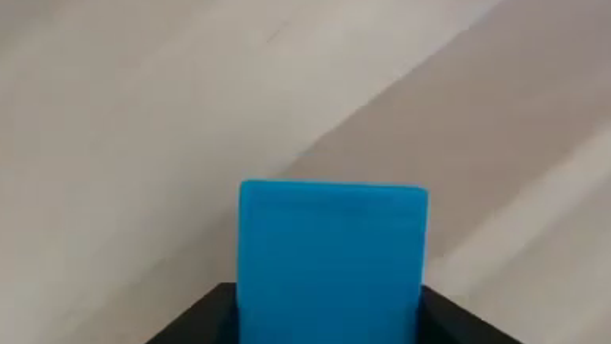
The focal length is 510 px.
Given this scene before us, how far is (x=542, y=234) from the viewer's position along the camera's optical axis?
144 mm

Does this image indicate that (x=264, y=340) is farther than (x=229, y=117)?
No

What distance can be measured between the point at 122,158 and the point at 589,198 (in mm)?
127

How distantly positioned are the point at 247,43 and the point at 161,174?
40 mm

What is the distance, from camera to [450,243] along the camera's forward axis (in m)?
0.140

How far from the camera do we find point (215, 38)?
0.132 meters

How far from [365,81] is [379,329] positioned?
0.069 meters

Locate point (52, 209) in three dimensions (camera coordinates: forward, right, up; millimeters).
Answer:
(124, -64, -9)

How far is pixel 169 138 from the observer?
0.129 metres

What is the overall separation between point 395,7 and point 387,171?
43 millimetres

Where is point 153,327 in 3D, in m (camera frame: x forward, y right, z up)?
(0.127, -0.039, -0.040)

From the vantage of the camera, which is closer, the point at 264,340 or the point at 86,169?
the point at 264,340

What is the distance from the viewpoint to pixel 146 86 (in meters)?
0.129

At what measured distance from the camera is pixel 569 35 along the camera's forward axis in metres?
0.146

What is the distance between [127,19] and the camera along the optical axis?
0.422 ft

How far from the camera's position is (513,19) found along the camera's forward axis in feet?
0.473

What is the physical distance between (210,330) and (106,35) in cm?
8.5

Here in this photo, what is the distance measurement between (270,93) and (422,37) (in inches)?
1.69

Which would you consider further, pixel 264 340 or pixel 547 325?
pixel 547 325

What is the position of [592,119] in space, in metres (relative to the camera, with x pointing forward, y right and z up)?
(0.147, 0.078, 0.014)

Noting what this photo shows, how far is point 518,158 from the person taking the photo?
0.143 m
